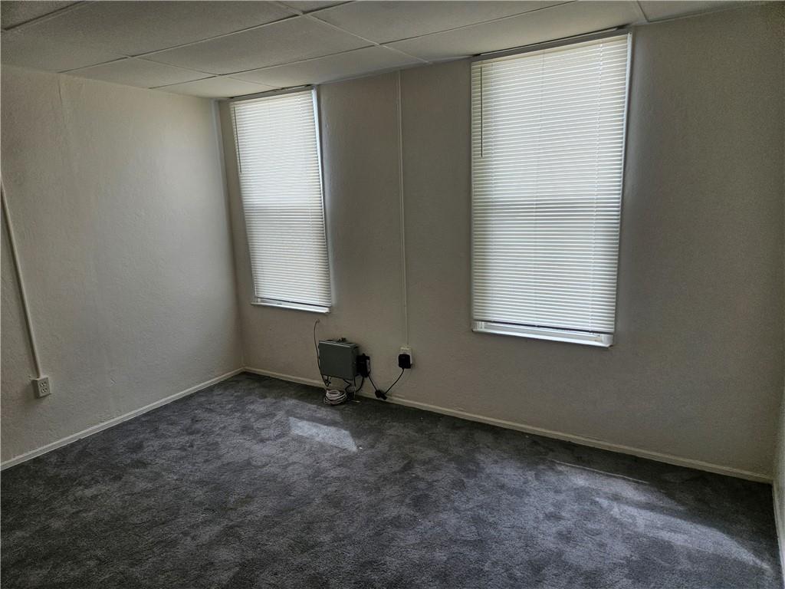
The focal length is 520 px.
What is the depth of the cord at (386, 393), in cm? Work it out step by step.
Endpoints: (400, 364), (376, 398)
True size ≈ 30.4 cm
Size in pixels = √((400 - 376)² + (398 - 364)²) = 42 px
Distance = focal length × true size / size in pixels = 520 × 30.4 / 42 = 376.4 cm
